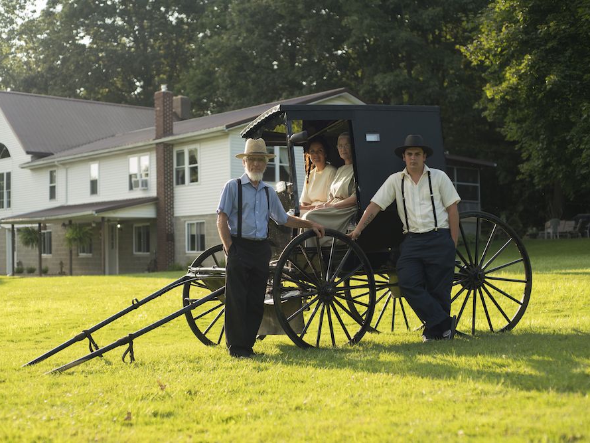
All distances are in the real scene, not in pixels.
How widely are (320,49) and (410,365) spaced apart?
3476 cm

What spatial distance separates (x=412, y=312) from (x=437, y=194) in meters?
5.20

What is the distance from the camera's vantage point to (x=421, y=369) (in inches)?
266

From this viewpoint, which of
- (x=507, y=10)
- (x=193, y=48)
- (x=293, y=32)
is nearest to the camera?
(x=507, y=10)

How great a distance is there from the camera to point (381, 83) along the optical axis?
36664mm

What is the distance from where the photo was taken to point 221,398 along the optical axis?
6042mm

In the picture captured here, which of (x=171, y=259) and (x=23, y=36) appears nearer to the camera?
(x=171, y=259)

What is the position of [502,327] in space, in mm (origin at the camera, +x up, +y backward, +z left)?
(-1269, -9672, -2483)

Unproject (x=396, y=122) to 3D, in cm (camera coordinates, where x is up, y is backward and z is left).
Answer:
(111, -903, -114)

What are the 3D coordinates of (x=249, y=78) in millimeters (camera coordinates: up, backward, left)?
(7459, -41980, 2348)

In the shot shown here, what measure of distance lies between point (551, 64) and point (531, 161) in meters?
4.61

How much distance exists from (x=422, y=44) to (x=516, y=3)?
1154 cm

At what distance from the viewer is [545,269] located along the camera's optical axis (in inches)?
722

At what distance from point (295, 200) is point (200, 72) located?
37724 mm

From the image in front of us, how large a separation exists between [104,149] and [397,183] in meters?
28.1

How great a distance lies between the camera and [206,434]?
5054 mm

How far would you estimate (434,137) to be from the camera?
9.14m

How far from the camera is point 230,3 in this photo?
46.9 metres

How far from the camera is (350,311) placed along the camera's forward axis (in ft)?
28.7

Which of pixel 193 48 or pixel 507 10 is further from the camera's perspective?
pixel 193 48

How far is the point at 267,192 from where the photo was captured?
8.26 meters

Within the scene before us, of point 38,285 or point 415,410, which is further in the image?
point 38,285

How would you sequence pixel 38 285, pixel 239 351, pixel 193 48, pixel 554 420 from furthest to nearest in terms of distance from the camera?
pixel 193 48
pixel 38 285
pixel 239 351
pixel 554 420
